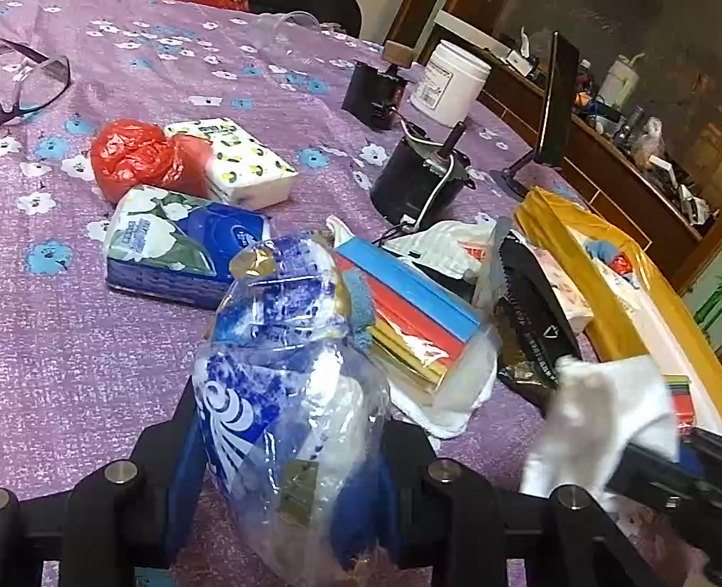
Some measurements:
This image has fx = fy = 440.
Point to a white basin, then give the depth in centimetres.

No white basin in view, so I can't say.

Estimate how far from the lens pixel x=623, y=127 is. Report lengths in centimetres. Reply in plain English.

109.5 cm from the camera.

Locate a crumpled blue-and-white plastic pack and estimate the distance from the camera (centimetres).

x=285, y=364, 8.8 cm

